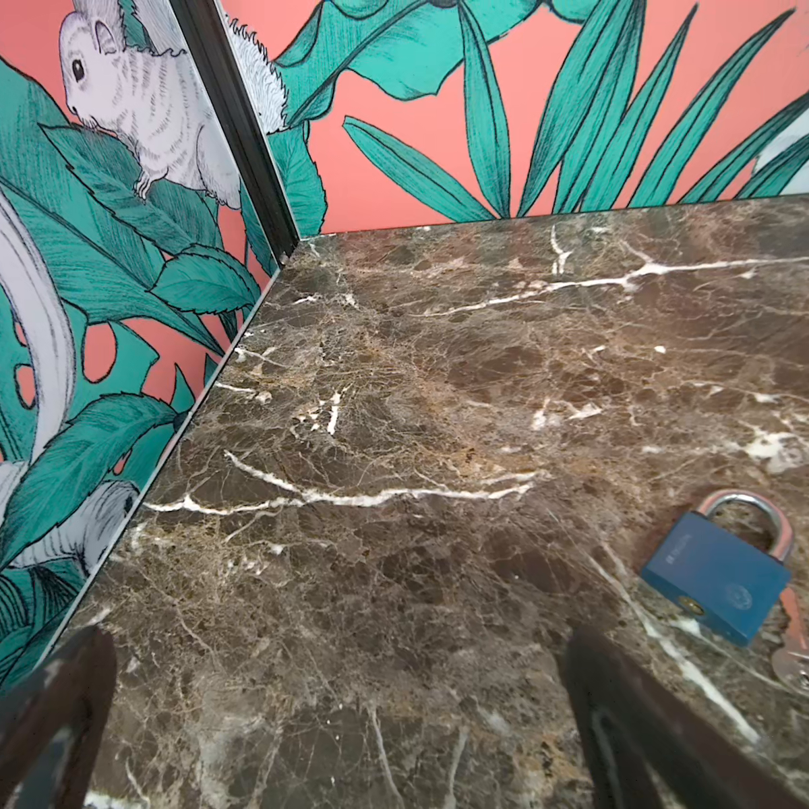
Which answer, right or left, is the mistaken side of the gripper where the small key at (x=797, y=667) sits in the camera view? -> left
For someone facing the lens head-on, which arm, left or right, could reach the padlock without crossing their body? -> left
